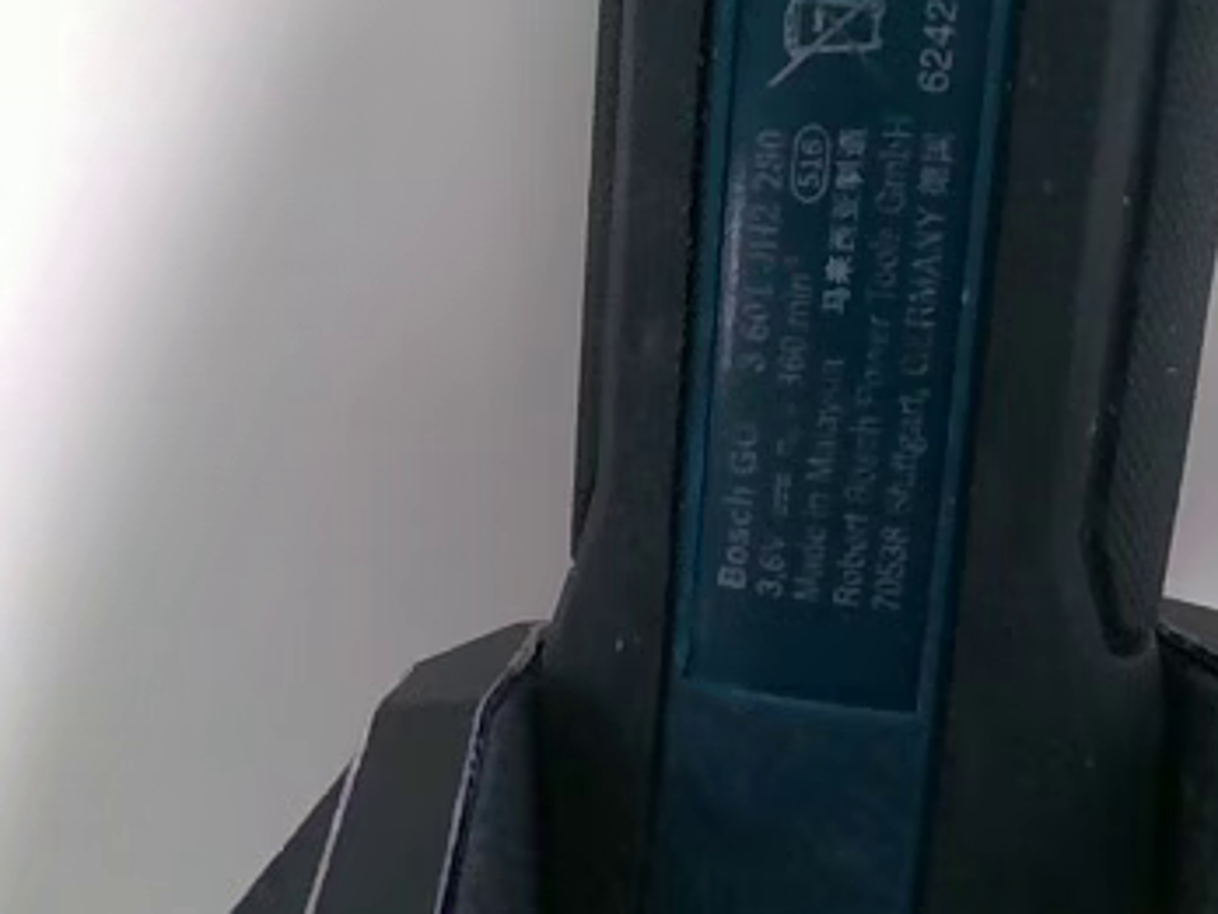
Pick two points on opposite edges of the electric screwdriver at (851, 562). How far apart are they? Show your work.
Physical span ≈ 3.3 cm
Edge pixels: (574, 540), (1160, 588)
Span in pixels = √((1160 - 574)² + (588 - 540)²) = 588 px
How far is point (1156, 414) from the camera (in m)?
0.074
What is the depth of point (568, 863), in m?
0.078
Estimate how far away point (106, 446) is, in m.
0.119
